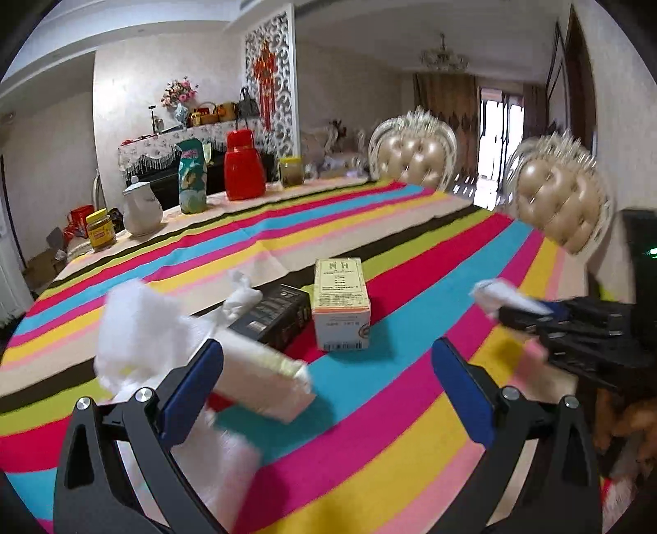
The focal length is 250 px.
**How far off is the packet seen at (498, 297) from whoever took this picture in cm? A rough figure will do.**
18 centimeters, roughly.

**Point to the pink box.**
I don't see a pink box.

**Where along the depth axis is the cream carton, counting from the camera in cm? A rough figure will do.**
It's 23 centimeters away.

